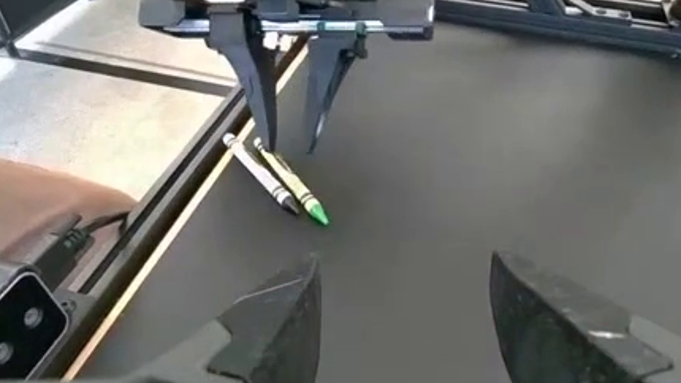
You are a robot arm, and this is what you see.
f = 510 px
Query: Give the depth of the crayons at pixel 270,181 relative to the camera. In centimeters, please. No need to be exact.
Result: Maybe 33 centimeters.
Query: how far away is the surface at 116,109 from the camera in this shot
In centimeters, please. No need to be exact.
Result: About 178 centimeters.
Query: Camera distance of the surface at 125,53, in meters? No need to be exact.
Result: The surface at 125,53 sits about 2.04 meters away.
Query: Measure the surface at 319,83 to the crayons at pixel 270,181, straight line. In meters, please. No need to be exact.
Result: Roughly 0.07 meters.
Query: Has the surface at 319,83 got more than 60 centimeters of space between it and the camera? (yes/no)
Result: no
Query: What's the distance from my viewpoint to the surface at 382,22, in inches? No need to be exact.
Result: 12 inches or so.
